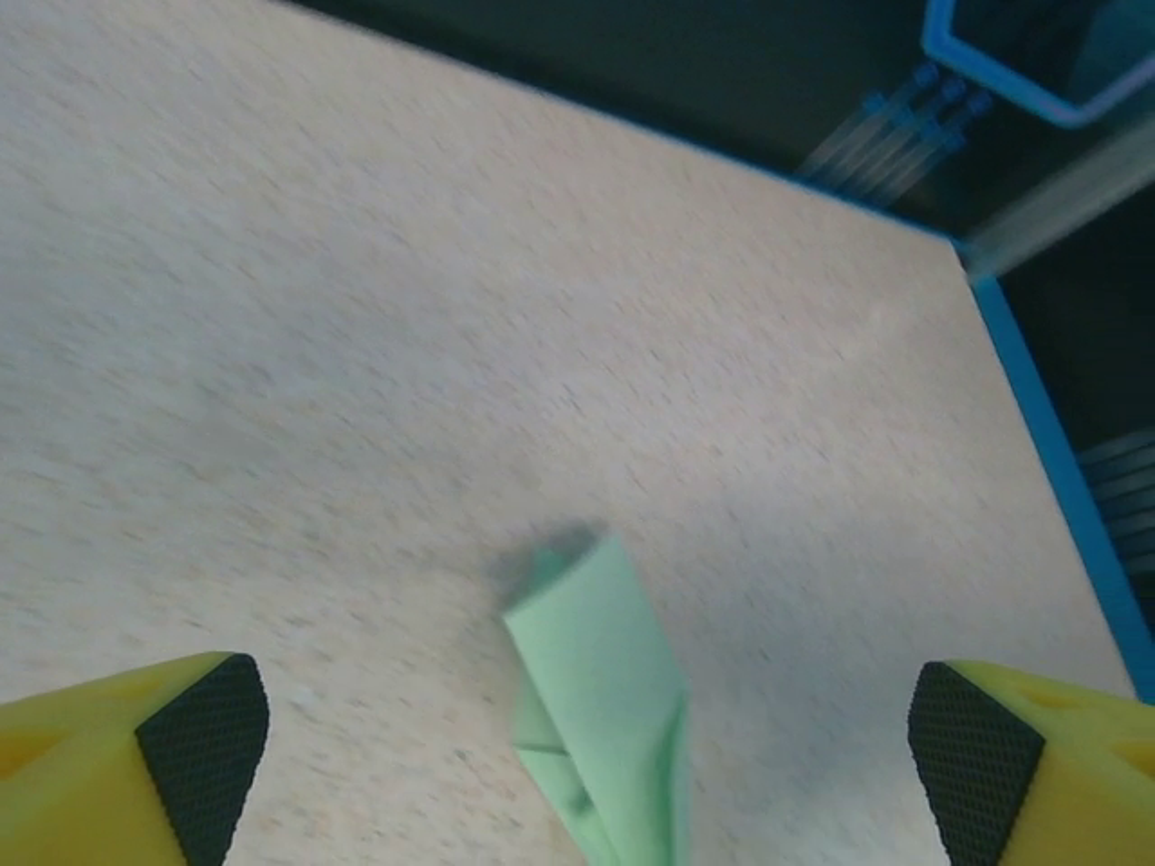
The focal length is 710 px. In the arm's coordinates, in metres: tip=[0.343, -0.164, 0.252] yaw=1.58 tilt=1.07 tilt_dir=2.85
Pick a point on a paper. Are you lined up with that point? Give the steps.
Paper: pixel (600, 722)
Spot straight below the gripper: (301, 780)
Error right in the picture ≈ 0.132 m
Error up in the picture ≈ 0.032 m
Picture right, in the arm's axes = (cos(yaw), sin(yaw)) = (cos(1.58), sin(1.58)) = (-0.009, 1.000)
Picture up, in the arm's axes = (-sin(yaw), cos(yaw)) = (-1.000, -0.009)
Move = error right * picture right + error up * picture up = 0.132 * (-0.009, 1.000) + 0.032 * (-1.000, -0.009) = (-0.033, 0.132) m
Goal = tip + move = (0.343, -0.164) + (-0.033, 0.132) = (0.310, -0.032) m
Length of the move = sqrt((-0.033)^2 + 0.132^2) = 0.136 m
Lined up (within 0.02 m)? 0.136 >= 0.02, so no
